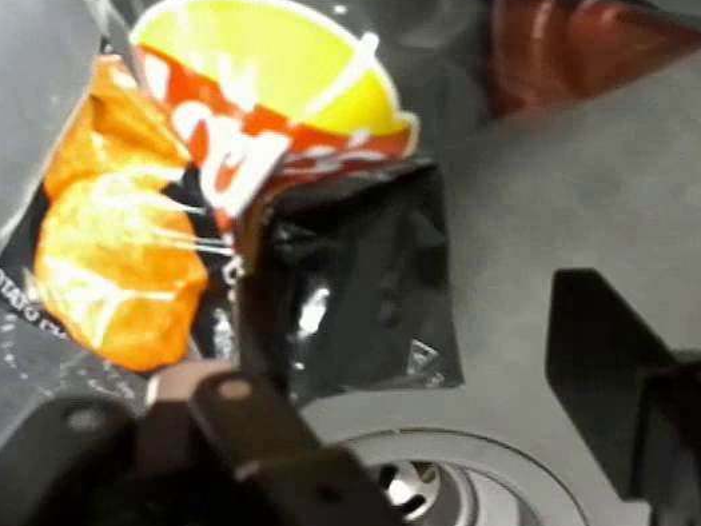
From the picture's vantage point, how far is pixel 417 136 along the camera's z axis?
0.167 m

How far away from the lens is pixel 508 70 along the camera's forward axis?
0.166 metres

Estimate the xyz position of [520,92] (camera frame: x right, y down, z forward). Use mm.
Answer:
(28, -29, 169)

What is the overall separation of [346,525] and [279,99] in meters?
0.083

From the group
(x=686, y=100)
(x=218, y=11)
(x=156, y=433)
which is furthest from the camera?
(x=686, y=100)

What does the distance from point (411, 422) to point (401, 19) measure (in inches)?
6.03

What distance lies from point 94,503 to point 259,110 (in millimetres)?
70

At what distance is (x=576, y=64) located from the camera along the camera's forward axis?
0.165m

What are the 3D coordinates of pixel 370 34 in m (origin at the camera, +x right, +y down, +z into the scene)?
(0.003, -0.037, 0.155)

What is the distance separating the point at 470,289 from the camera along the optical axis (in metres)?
0.263

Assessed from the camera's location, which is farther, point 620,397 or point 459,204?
point 459,204

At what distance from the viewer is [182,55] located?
155 millimetres

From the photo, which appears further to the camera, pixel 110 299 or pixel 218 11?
pixel 110 299

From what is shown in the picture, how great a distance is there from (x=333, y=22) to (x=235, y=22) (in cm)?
1.5

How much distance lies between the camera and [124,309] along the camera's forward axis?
211 mm

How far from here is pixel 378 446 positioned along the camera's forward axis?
0.944 feet

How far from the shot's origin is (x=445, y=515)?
31.3 centimetres

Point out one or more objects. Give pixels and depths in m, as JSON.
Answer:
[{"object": "black packet", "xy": [298, 102], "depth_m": 0.155}]
